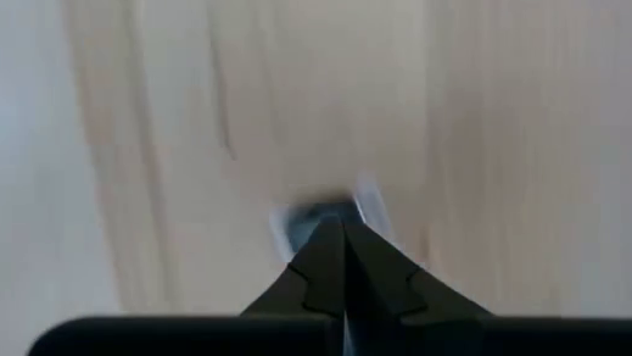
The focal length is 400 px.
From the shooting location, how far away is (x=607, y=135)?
0.417ft

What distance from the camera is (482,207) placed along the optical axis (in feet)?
0.446

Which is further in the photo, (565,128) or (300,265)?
(565,128)

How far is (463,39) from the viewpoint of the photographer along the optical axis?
12.1 cm

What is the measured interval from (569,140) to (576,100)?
1.3 cm

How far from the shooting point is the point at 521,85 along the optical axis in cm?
12.4

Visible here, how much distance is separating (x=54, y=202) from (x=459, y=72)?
15.0cm

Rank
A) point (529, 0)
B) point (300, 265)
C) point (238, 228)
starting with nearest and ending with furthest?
1. point (300, 265)
2. point (529, 0)
3. point (238, 228)

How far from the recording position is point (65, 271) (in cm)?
15.2

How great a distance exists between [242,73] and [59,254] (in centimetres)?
10.1

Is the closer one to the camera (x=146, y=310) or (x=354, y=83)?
(x=354, y=83)

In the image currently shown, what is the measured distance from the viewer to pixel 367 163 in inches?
5.25

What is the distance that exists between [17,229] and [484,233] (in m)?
0.173

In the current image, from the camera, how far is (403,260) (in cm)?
8.1

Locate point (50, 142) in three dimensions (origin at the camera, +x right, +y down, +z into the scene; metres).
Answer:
(-0.094, -0.013, 0.137)

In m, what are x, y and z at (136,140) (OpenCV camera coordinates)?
(-0.062, -0.013, 0.135)

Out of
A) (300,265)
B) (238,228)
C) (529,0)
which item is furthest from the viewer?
(238,228)

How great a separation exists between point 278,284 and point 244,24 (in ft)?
0.287

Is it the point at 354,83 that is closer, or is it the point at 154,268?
the point at 354,83

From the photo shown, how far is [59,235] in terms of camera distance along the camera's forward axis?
14.7 centimetres

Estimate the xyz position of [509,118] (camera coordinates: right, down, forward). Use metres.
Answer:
(0.062, -0.019, 0.127)

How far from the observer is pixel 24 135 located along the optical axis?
0.137 metres

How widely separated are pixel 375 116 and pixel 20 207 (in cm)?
13.5
